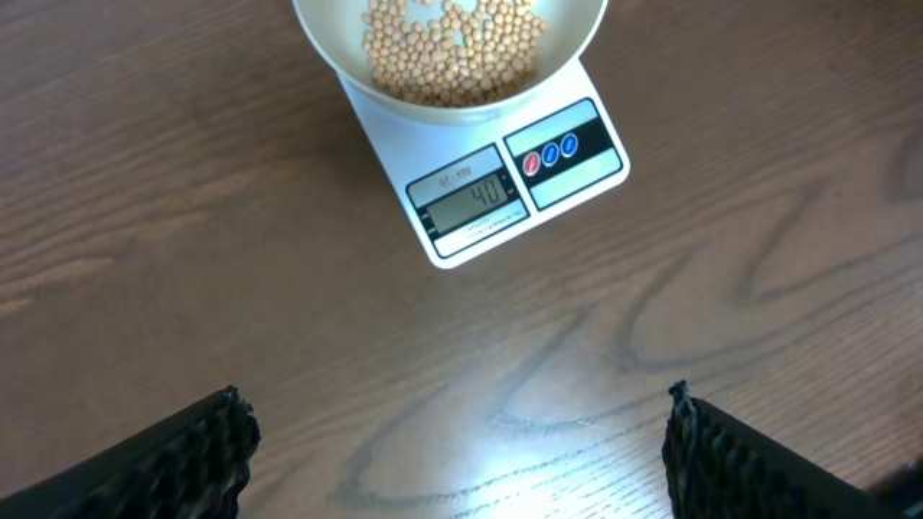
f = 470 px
the LCD at column 467, row 201 forward distance from tips along the gripper's pointing direction ... 23 centimeters
